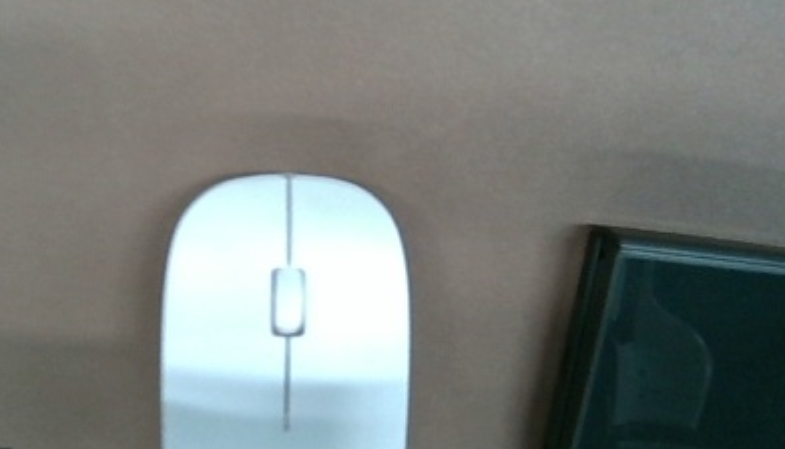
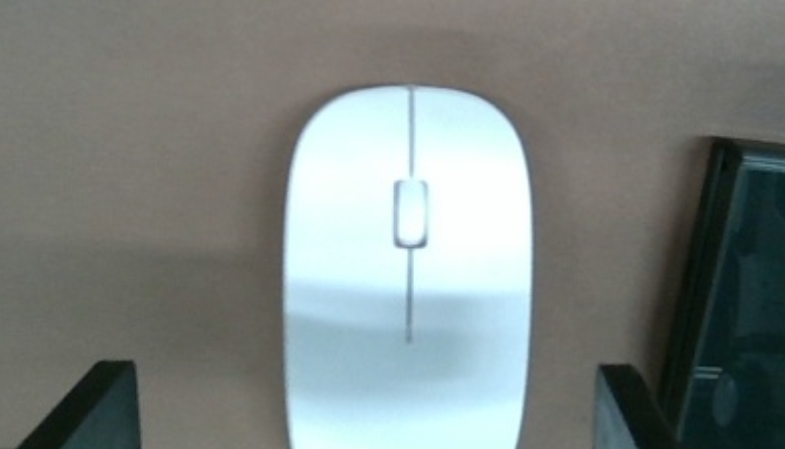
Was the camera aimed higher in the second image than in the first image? No.
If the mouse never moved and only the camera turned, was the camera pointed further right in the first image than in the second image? Yes.
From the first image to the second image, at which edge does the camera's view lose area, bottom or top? Top.
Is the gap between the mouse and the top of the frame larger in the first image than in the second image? Yes.
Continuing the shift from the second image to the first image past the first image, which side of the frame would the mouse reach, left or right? Left.
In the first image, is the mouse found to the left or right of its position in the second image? Left.
